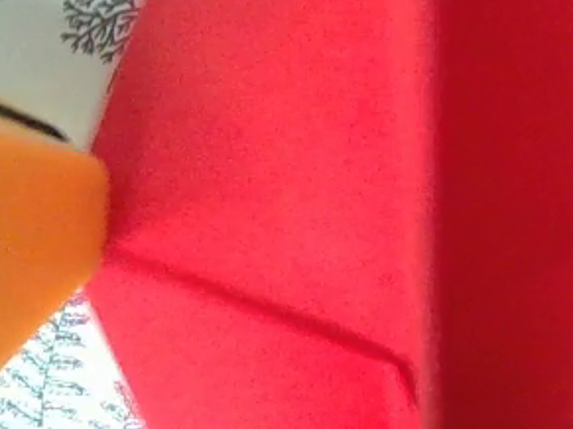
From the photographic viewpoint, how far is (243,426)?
0.12 metres

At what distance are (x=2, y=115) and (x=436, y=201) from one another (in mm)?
58

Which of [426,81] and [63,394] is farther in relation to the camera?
[63,394]

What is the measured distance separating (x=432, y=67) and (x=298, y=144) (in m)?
0.02

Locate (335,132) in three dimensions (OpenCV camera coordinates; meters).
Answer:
(0.007, -0.012, 0.113)

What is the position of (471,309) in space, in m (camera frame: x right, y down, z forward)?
(0.026, 0.013, 0.105)

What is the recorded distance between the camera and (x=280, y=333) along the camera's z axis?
0.384 feet

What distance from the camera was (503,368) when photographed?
0.342 feet

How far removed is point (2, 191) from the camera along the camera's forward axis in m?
0.08

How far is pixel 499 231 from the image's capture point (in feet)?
0.34

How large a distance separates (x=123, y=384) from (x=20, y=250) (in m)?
0.05

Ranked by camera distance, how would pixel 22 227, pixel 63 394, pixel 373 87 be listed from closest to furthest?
pixel 22 227, pixel 373 87, pixel 63 394

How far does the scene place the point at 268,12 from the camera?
0.12 meters

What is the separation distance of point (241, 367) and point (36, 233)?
4.2cm

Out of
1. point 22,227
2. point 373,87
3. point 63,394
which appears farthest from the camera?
point 63,394

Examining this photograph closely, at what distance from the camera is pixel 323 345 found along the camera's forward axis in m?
0.11

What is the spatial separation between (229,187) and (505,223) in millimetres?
42

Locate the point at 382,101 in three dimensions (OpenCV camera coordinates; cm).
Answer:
(1.4, -1.6, 11.0)

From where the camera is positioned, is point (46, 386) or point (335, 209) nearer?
point (335, 209)

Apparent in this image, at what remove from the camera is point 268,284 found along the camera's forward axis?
117mm

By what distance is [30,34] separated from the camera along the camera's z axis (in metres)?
0.14

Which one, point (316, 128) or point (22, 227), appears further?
point (316, 128)

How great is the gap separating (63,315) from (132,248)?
20mm
